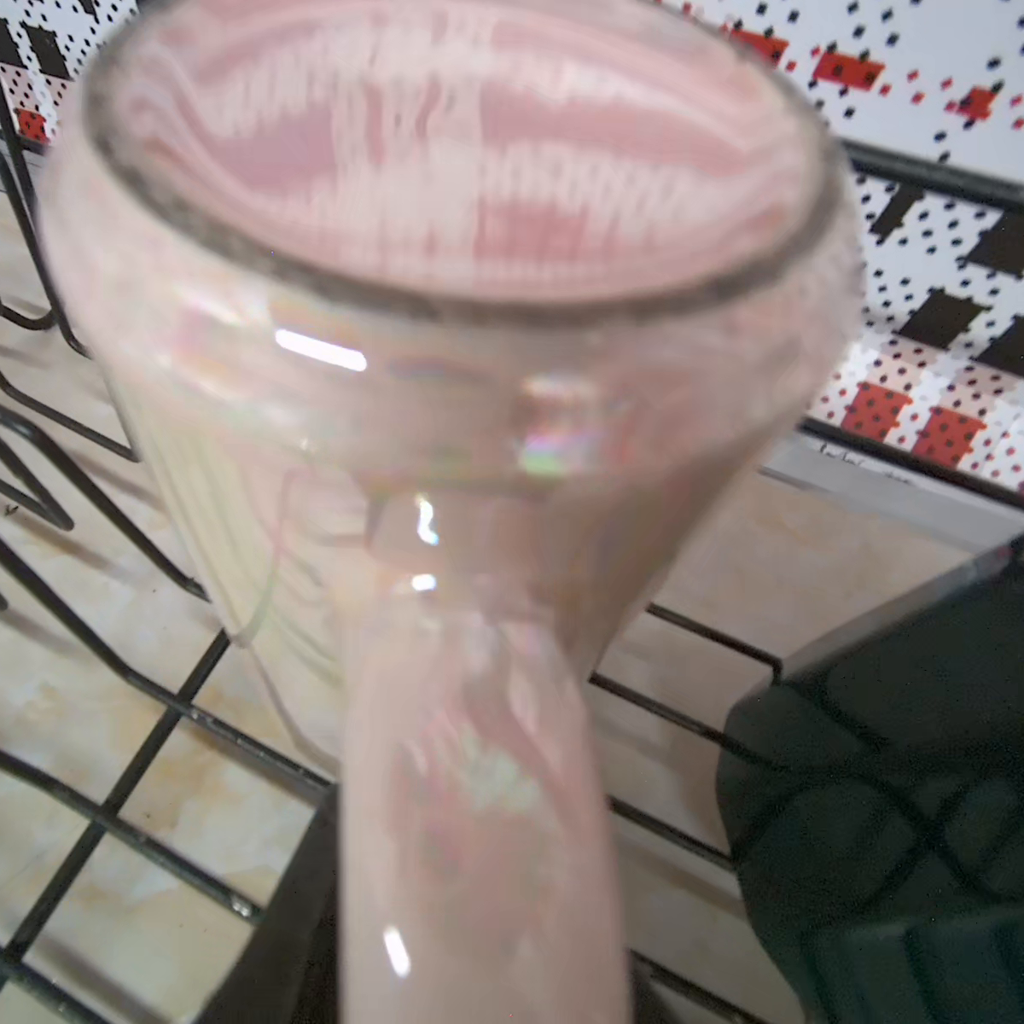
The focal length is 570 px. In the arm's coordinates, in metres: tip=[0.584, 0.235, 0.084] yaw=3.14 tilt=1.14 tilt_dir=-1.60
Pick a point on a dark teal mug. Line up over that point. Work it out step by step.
Dark teal mug: pixel (1016, 753)
Going straight down, the gripper lands at: (406, 880)
Gap right in the image ≈ 0.082 m
Gap up in the image ≈ 0.004 m
Image right, in the arm's axes = (cos(yaw), sin(yaw)) = (cos(3.14), sin(3.14)) = (-1.000, 0.002)
Image up, in the arm's axes = (-sin(yaw), cos(yaw)) = (-0.002, -1.000)
Move = gap right · image right + gap up · image up = 0.082 · (-1.000, 0.002) + 0.004 · (-0.002, -1.000) = (-0.082, -0.004) m
Goal = tip + move = (0.584, 0.235) + (-0.082, -0.004) = (0.502, 0.231) m
Length of the move = √((-0.082)² + (-0.004)²) = 0.082 m
Already lined up (within 0.02 m)? 0.082 ≥ 0.02, so no
